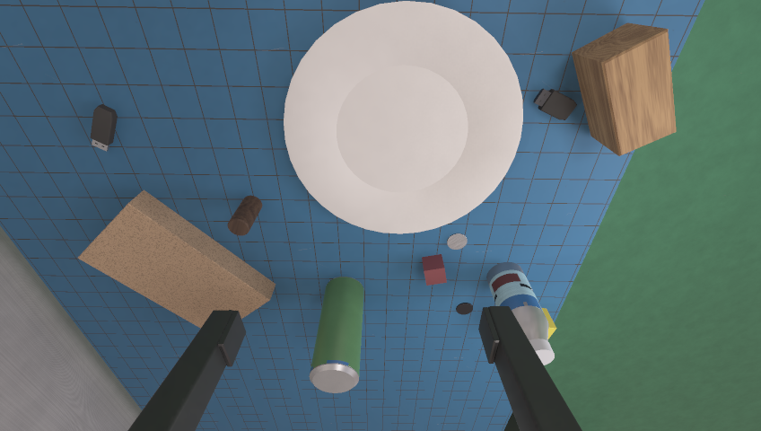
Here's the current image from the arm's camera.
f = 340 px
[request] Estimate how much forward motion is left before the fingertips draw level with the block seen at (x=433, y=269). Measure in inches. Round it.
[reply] ~9 inches.
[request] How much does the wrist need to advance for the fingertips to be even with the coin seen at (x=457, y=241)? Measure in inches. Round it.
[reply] ~10 inches.
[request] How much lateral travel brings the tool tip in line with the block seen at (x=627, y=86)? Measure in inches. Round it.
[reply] Right 8 inches.
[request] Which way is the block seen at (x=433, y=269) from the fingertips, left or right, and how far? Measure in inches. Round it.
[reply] Right 3 inches.
